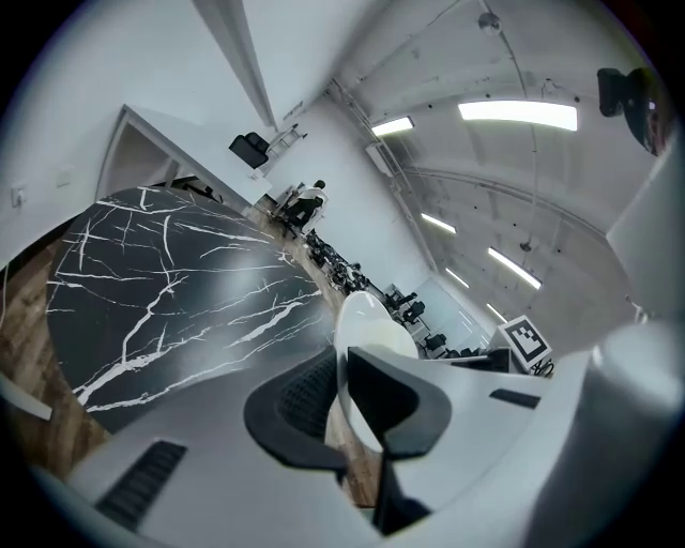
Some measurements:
Let me know the depth of the point at (305, 181). (in feet) Tell me briefly.
Answer:
The point at (305, 181) sits 12.7 feet from the camera.
Given the point at (458, 193) and the point at (448, 290), return the one farther from the camera. Answer in a sentence.
Answer:
Of the point at (458, 193) and the point at (448, 290), the one with the larger depth is the point at (448, 290).
What's farther from the viewpoint: the point at (280, 149) or the point at (448, 280)? Answer in a sentence.
Answer:
In this photo, of the point at (280, 149) and the point at (448, 280), the more distant one is the point at (448, 280).
From where this photo was taken, how far away is the point at (438, 180) in feet? Answer in a sentence.
Answer:
From the lens, the point at (438, 180) is about 11.5 feet away.
